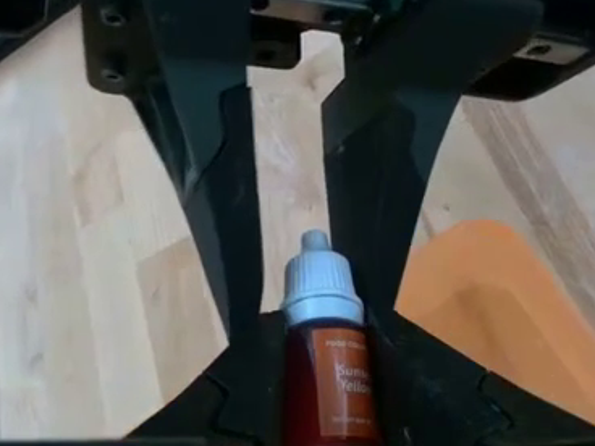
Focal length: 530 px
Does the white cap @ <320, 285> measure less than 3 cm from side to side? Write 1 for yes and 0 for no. 1
